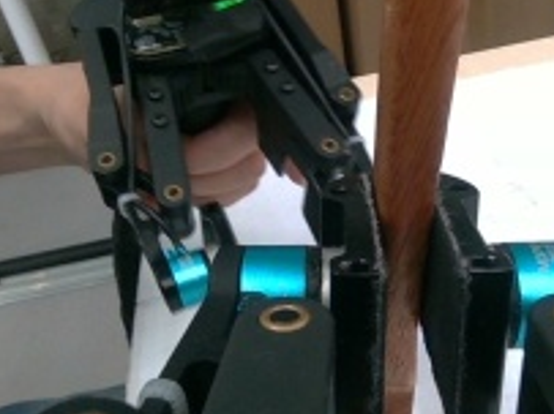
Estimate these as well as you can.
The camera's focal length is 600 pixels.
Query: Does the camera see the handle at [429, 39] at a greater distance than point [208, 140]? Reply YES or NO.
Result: NO
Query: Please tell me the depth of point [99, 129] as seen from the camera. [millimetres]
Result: about 187 mm
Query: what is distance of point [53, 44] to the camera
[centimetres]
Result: about 258.8 cm
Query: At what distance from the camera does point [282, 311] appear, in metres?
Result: about 0.069 m
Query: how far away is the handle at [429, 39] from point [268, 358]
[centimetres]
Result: about 4.4 cm
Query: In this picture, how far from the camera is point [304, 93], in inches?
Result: about 7.7 in
